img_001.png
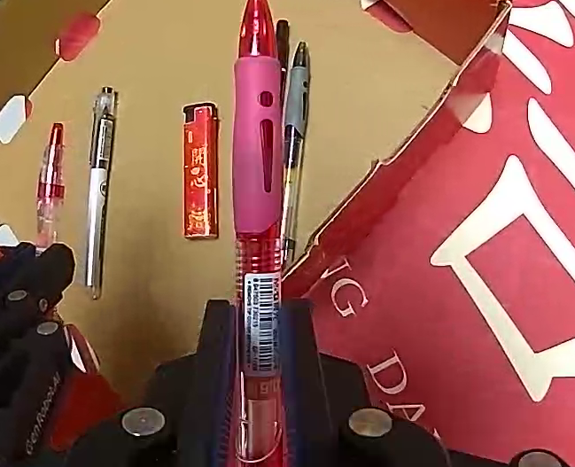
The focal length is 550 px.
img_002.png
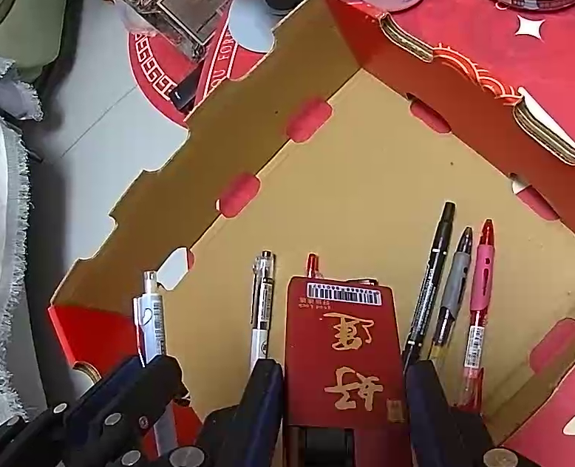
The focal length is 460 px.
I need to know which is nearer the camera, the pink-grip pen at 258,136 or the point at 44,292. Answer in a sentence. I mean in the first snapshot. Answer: Comparing the pink-grip pen at 258,136 and the point at 44,292, the smaller distance from the camera belongs to the pink-grip pen at 258,136.
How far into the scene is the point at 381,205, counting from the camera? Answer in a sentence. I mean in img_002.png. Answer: Measured from the camera, the point at 381,205 is 296 millimeters away.
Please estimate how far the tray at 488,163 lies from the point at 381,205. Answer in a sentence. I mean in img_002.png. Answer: The distance from the tray at 488,163 to the point at 381,205 is 76 millimeters.
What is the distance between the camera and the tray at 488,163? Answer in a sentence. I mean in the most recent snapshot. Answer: The z-distance from the camera to the tray at 488,163 is 270 millimeters.
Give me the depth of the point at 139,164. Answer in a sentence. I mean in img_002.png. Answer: The point at 139,164 appears at a camera distance of 1089 millimeters.
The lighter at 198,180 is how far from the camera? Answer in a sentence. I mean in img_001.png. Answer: From where the picture was taken, the lighter at 198,180 is about 300 millimeters away.
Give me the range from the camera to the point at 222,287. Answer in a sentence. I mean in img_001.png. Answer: The point at 222,287 has a depth from the camera of 300 millimeters.
